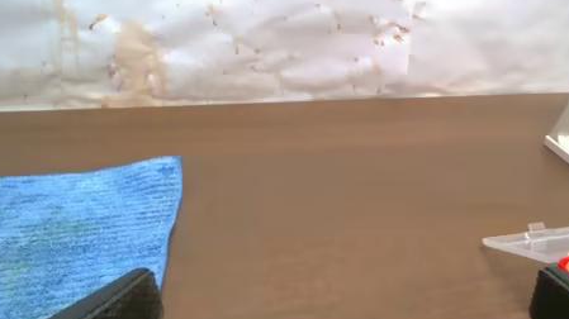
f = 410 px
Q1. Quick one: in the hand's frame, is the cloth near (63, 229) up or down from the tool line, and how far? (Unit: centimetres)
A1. 15.7 centimetres down

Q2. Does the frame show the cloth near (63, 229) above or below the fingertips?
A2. above

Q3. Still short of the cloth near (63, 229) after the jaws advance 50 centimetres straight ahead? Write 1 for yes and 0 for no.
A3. 0

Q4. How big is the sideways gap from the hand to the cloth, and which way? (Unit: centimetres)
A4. 25.5 centimetres to the left

